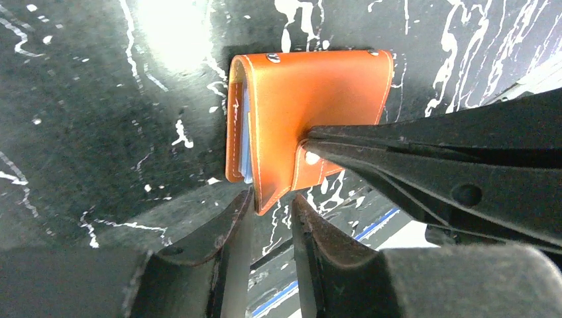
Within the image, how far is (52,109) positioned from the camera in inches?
4.06

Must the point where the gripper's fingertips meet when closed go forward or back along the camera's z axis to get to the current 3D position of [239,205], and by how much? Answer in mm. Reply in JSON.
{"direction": "back", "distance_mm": 30}

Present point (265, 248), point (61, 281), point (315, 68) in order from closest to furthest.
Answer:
1. point (61, 281)
2. point (315, 68)
3. point (265, 248)

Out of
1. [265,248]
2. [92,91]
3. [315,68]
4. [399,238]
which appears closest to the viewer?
[92,91]

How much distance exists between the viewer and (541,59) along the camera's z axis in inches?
14.19

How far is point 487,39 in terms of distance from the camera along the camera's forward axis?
256 millimetres

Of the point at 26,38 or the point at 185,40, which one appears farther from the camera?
the point at 185,40

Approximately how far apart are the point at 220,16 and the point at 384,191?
0.118 metres

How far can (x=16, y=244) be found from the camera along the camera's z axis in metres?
0.120

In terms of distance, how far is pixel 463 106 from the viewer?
0.984 feet

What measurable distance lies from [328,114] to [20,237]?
0.154m

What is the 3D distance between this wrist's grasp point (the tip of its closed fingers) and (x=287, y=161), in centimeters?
2.1

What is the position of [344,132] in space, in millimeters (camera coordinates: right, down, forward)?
(33, -14, 138)

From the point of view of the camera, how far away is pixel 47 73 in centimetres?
9.7

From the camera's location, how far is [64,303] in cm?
3.0

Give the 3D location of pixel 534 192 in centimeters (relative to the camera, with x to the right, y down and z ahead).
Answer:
(7.7, 0.9, 8.5)

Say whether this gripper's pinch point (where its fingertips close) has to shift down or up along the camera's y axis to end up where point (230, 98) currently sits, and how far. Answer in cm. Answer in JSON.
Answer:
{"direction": "up", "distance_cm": 4.8}

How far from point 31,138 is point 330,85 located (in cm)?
13.2

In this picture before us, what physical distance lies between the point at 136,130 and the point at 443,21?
8.61 inches

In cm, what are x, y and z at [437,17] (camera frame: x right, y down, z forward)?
(11.5, -10.2, 20.0)

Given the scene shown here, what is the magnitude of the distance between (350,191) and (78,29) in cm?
21.9

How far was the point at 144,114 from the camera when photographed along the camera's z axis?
0.122 meters

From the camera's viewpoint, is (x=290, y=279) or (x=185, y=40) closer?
(x=185, y=40)

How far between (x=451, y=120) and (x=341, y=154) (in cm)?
4.7

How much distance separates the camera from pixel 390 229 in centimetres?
36.0

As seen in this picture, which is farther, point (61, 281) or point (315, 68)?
point (315, 68)

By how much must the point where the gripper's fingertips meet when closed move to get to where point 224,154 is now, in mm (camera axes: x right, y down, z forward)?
(-26, -22, 8)
